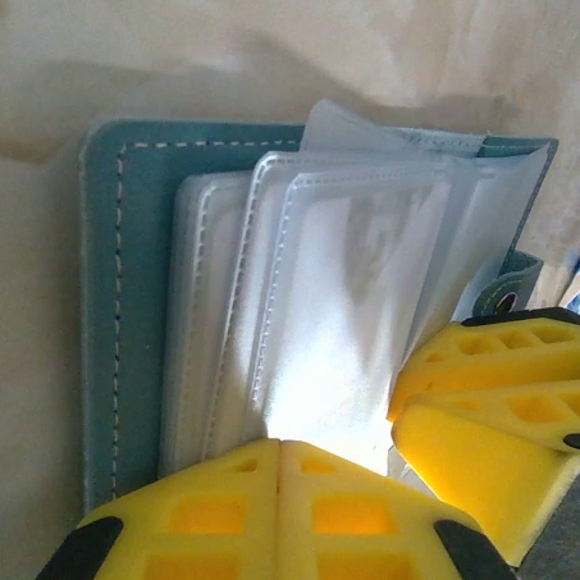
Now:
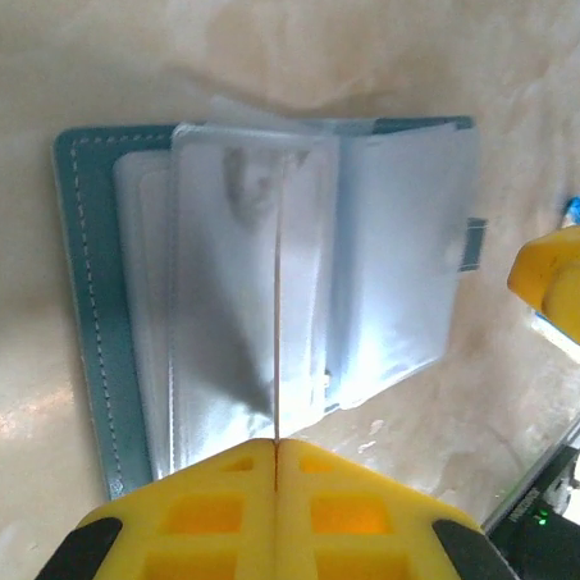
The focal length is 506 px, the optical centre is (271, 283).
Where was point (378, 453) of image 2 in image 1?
hidden
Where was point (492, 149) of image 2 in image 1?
[555, 196]
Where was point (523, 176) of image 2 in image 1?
[563, 228]
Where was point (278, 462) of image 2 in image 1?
on the gripper
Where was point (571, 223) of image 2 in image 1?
[578, 281]
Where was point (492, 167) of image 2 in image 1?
[550, 214]
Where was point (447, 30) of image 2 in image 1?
[567, 63]
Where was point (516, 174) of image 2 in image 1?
[560, 225]
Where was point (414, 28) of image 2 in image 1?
[549, 53]
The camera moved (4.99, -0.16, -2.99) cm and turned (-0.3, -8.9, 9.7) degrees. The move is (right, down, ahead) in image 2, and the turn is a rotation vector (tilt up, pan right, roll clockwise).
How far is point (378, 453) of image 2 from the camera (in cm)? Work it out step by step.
Match in image 1: hidden, so can't triangulate
Depth: about 22.5 cm
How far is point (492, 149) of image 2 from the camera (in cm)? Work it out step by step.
Match in image 1: (555, 196)
Lens distortion: small
Without the rotation = (555, 196) rotated by (0.3, 8.9, -9.7) degrees = (647, 125)
Disparity in x = 647 - 492 = 155 px
Pixels from centre = 647 - 271 = 376 px
Depth = (focal length * move right - pixels from centre * move ahead) / disparity = (506 * 4.99 - 376 * (-2.99)) / 155 = (2524.94 - (-1124.24)) / 155 = 3649.18 / 155 = 23.5 cm
